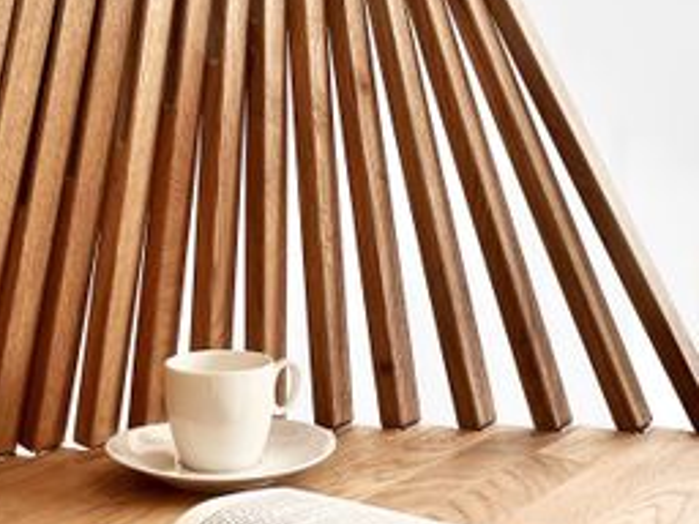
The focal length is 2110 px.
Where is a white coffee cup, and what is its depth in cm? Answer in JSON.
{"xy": [225, 405], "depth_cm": 131.0}
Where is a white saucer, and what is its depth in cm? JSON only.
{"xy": [268, 470], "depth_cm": 133.5}
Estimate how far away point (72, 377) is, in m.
1.47
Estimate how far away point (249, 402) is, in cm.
132.0
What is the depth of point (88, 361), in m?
1.46
